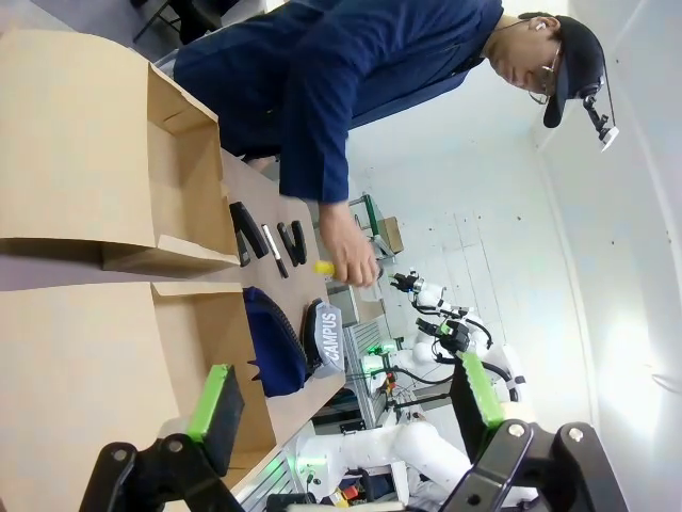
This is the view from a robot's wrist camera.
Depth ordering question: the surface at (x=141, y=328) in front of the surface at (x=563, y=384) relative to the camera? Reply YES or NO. YES.
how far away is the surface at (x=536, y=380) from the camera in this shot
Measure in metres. About 3.21 metres.
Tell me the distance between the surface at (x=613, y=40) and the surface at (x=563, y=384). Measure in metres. About 2.97 metres.
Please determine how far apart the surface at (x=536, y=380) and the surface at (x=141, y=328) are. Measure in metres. About 3.69 metres.
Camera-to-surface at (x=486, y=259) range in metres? About 3.53 metres.
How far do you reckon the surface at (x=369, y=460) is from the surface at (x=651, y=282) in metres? About 2.38 metres.
